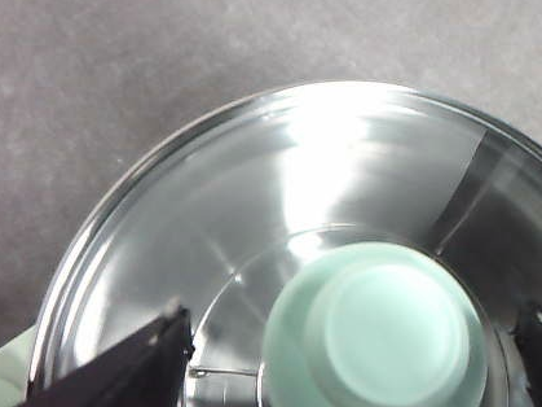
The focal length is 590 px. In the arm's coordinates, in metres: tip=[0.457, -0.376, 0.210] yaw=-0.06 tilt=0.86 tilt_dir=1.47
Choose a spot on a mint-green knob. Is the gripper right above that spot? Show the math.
Mint-green knob: pixel (378, 348)
Where the gripper would land: (359, 322)
Error right in the picture ≈ 0.002 m
Error up in the picture ≈ -0.008 m
Picture right, in the arm's axes = (cos(yaw), sin(yaw)) = (cos(-0.06), sin(-0.06)) = (0.998, -0.060)
Picture up, in the arm's axes = (-sin(yaw), cos(yaw)) = (0.060, 0.998)
Move = error right × picture right + error up × picture up = 0.002 × (0.998, -0.060) + (-0.008) × (0.060, 0.998) = (0.002, -0.008) m
New position = tip + move = (0.457, -0.376) + (0.002, -0.008) = (0.459, -0.384) m
Length of the move = √(0.002² + (-0.008)²) = 0.008 m
Lined up (within 0.02 m)? 0.008 < 0.02, so yes
